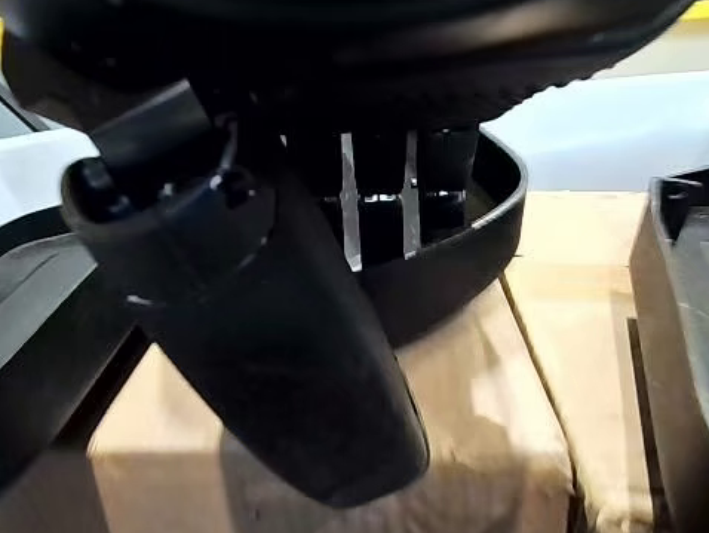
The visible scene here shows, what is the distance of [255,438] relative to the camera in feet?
0.265

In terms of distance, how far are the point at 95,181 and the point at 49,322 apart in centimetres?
7.4

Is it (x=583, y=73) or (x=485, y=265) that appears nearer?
(x=583, y=73)

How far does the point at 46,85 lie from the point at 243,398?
55 millimetres

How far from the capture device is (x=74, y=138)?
27.5 centimetres

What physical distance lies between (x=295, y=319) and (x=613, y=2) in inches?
2.36

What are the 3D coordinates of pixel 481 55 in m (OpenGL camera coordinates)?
(0.016, 0.027, -0.056)

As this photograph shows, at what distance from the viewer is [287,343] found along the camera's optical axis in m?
0.072

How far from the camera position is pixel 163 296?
0.064m

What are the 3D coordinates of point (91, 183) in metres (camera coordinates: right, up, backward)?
(-0.038, 0.012, -0.062)

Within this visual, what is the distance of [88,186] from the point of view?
6.2cm

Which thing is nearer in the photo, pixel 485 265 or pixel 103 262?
pixel 103 262

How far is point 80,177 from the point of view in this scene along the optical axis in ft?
0.202

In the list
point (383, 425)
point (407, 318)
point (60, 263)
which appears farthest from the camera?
point (60, 263)

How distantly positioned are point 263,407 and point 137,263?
1.29 inches

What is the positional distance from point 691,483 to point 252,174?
0.286 ft

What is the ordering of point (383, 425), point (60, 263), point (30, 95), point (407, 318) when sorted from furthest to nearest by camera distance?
point (60, 263), point (407, 318), point (383, 425), point (30, 95)

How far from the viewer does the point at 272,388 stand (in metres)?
0.076

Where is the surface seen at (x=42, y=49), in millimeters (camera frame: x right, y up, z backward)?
(-39, 27, -53)

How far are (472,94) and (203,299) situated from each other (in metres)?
0.049

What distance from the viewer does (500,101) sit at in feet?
0.223

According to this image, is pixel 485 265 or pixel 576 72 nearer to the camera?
pixel 576 72

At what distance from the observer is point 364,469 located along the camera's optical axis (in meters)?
0.090
